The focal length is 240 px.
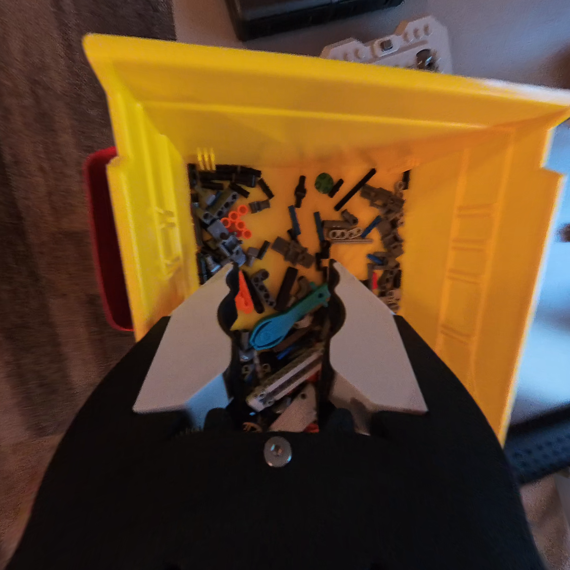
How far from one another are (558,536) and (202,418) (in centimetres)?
52.5

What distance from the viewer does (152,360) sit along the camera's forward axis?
0.245 feet

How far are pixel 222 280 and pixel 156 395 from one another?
0.058 m

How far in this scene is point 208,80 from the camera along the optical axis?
8.6 cm

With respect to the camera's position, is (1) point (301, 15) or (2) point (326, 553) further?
(1) point (301, 15)

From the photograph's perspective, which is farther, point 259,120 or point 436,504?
point 259,120

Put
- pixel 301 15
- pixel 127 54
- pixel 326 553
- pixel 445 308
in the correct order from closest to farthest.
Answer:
1. pixel 326 553
2. pixel 127 54
3. pixel 301 15
4. pixel 445 308

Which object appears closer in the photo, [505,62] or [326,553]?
[326,553]

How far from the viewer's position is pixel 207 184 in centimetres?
17.0

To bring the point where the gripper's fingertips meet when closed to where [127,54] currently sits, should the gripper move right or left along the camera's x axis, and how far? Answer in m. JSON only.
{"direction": "left", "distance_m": 0.047}

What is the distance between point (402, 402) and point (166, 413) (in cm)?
6.2

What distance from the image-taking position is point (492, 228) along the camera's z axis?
0.157 metres

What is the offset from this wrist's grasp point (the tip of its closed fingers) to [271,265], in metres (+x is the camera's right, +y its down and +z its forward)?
(-0.011, -0.002, 0.048)

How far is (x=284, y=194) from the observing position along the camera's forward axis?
0.622 feet

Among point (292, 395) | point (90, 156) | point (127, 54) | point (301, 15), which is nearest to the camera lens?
point (127, 54)

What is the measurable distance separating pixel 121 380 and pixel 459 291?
0.694ft

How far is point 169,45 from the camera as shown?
0.075 meters

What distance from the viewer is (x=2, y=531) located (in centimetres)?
89.8

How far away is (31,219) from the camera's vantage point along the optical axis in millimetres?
723

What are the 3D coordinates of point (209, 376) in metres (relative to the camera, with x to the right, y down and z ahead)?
(-0.022, 0.027, 0.069)

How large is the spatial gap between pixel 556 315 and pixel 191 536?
1.501ft

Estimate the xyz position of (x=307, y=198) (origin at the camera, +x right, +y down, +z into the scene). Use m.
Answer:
(0.019, -0.071, 0.195)

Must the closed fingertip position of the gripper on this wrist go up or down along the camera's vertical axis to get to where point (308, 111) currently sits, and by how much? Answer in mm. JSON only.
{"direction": "up", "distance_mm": 66}

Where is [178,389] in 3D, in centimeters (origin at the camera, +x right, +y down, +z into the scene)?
(-3.0, 2.9, 6.7)

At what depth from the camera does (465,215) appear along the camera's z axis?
6.72 inches

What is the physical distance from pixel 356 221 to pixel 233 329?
0.459ft

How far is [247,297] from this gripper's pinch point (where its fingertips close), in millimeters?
54
